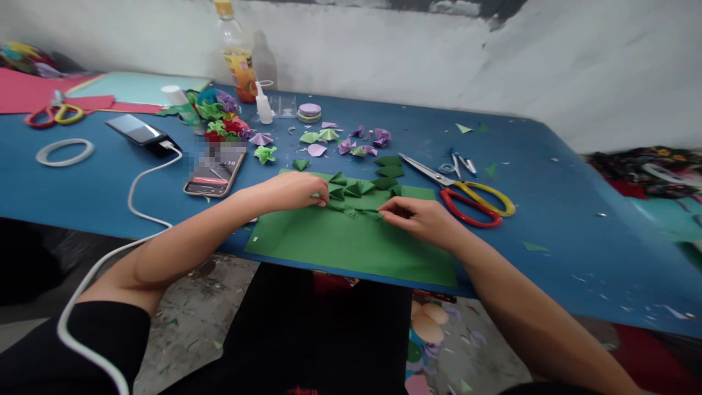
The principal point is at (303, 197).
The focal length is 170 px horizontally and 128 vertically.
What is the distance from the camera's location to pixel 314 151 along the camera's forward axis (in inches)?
14.52

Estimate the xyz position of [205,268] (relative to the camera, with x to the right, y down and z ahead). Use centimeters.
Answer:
(-54.3, 52.6, 96.2)

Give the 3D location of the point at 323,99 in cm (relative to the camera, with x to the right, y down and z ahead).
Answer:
(5.9, -36.5, 49.6)

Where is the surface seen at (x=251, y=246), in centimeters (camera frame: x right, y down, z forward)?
(-7.7, 9.8, 25.7)

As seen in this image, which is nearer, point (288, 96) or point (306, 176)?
point (306, 176)

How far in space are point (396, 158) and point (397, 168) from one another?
37 millimetres

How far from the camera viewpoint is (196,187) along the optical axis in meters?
0.307

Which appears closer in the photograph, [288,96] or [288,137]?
[288,137]

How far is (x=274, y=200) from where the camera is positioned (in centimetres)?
20.9

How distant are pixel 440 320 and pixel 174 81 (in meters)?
1.583

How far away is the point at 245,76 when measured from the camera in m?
0.413

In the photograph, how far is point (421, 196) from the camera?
31.8cm

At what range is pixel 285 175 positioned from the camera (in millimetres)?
240

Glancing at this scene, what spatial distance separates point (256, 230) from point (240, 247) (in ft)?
0.130

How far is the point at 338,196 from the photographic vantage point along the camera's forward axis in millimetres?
307

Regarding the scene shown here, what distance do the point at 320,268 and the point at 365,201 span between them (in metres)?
0.162

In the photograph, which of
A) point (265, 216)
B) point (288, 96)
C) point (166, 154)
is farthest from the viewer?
point (288, 96)

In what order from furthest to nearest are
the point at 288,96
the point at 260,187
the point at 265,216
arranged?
the point at 288,96, the point at 265,216, the point at 260,187

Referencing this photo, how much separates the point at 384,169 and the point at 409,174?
0.052 metres

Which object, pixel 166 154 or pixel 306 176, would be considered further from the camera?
pixel 166 154

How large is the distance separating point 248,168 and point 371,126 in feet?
1.060

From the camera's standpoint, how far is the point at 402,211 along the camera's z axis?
0.263 meters

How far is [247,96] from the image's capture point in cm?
45.1
